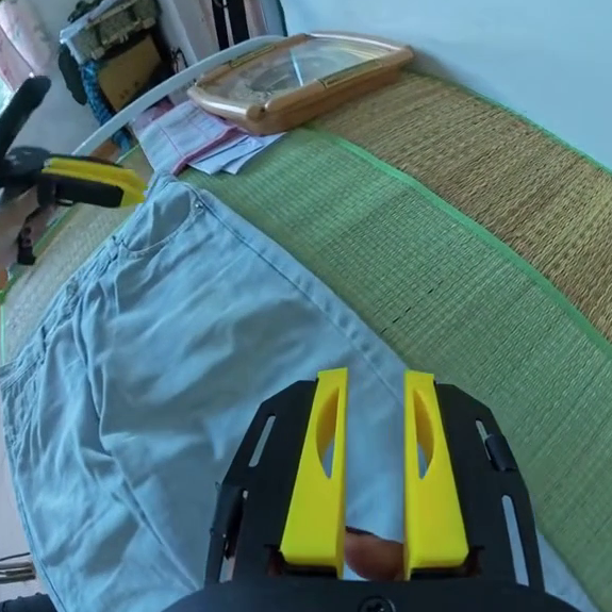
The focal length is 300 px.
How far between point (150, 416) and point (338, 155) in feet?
1.581

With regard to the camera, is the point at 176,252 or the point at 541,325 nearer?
the point at 541,325

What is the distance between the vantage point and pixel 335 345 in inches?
12.88

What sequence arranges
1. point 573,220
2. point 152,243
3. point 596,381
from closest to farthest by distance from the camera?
point 596,381 < point 573,220 < point 152,243

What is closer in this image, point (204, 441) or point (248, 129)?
point (204, 441)

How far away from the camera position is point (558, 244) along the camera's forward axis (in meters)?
0.322

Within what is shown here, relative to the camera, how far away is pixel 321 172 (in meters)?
0.490

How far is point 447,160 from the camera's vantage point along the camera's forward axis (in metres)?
0.442

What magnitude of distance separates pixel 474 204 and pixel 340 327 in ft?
0.888

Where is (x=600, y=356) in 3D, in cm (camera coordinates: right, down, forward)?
(34.6, 3.8, 23.9)

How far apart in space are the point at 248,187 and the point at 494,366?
0.472 m

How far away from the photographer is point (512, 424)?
0.789 feet

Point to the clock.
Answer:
[299, 76]

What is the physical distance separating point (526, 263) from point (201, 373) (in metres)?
0.426

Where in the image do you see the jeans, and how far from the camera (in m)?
(150,342), 0.388 m

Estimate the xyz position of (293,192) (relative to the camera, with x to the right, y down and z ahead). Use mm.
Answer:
(-26, -183, 483)

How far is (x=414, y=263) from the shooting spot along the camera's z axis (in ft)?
1.187

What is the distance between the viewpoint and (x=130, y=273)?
464 millimetres

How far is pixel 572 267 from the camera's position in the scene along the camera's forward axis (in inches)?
11.86
